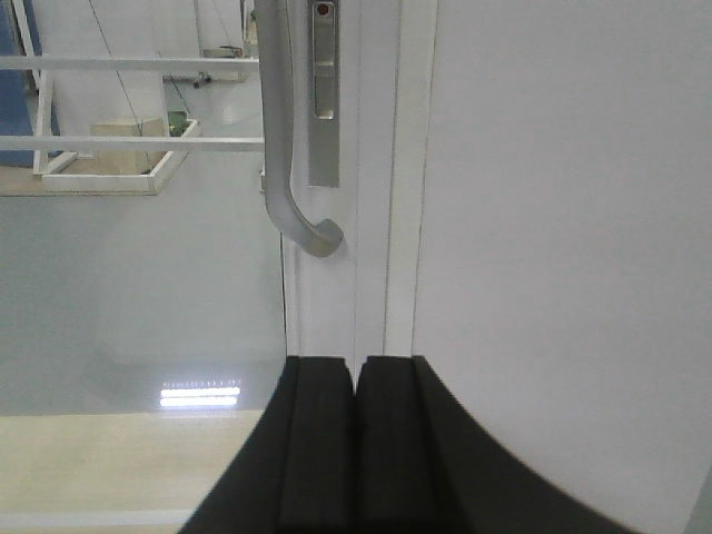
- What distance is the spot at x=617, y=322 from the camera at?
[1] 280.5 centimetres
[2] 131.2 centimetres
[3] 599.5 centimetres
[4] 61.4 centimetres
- [4] 61.4 centimetres
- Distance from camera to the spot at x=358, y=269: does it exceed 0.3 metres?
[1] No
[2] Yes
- [2] Yes
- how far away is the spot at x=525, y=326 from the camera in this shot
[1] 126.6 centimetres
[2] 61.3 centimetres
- [2] 61.3 centimetres
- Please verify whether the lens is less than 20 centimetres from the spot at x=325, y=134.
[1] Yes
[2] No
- [2] No
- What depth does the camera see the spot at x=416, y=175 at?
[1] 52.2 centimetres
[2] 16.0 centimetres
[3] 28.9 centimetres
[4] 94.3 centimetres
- [1] 52.2 centimetres
